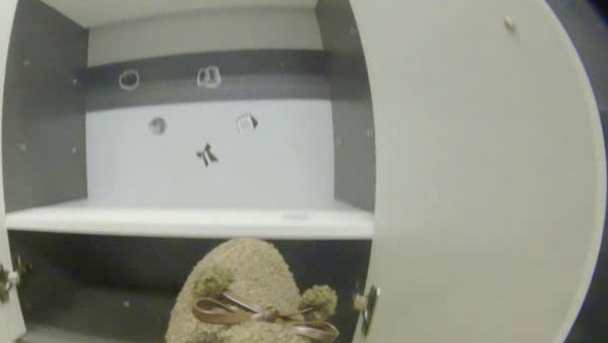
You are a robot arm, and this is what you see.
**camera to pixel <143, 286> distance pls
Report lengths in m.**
0.518 m

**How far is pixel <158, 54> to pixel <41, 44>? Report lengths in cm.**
23.4 cm

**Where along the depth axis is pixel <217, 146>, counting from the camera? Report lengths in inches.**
23.0 in

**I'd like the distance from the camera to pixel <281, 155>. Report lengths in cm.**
59.9 cm

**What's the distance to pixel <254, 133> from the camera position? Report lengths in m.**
0.594 m

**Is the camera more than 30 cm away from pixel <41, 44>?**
yes

